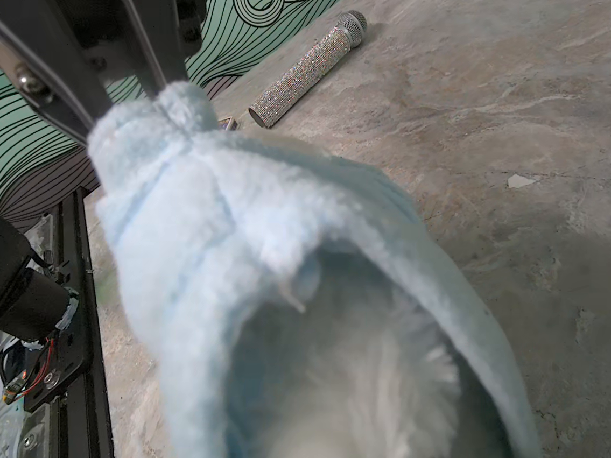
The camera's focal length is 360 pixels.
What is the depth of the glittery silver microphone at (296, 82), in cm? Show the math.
Actual span ≈ 22.9 cm
Edges: (257, 122), (363, 16)
Span in the image = √((363 - 257)² + (122 - 16)²) = 150 px
Depth = focal length · actual span / span in the image = 360 · 22.9 / 150 = 55.0 cm
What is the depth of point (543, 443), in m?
0.202
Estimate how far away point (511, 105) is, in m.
0.375
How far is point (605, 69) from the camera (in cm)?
35.5
